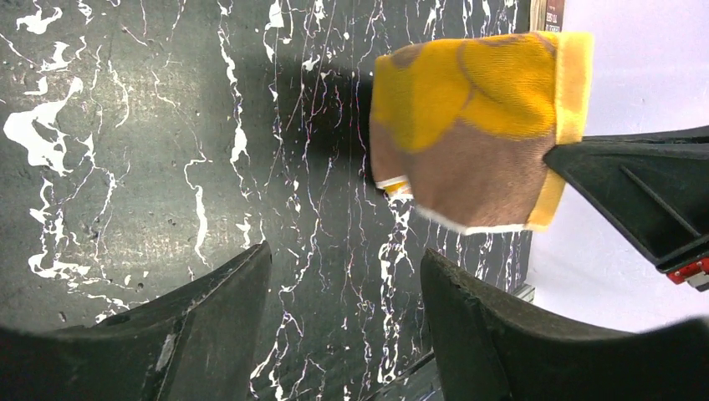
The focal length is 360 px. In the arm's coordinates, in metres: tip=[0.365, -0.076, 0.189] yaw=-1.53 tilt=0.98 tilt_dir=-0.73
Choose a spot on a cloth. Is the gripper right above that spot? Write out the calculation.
Cloth: pixel (481, 99)
Spot straight below the gripper: (180, 192)
Gap right in the image ~ 0.126 m
Gap up in the image ~ 0.064 m
Image right, in the arm's axes = (cos(yaw), sin(yaw)) = (cos(-1.53), sin(-1.53)) = (0.041, -0.999)
Image up, in the arm's axes = (-sin(yaw), cos(yaw)) = (0.999, 0.041)
Move = gap right * image right + gap up * image up = 0.126 * (0.041, -0.999) + 0.064 * (0.999, 0.041) = (0.069, -0.123) m
New position = tip + move = (0.365, -0.076) + (0.069, -0.123) = (0.434, -0.199) m
Distance to move = sqrt(0.069**2 + (-0.123)**2) = 0.141 m
Lined up (within 0.02 m)? 0.141 >= 0.02, so no
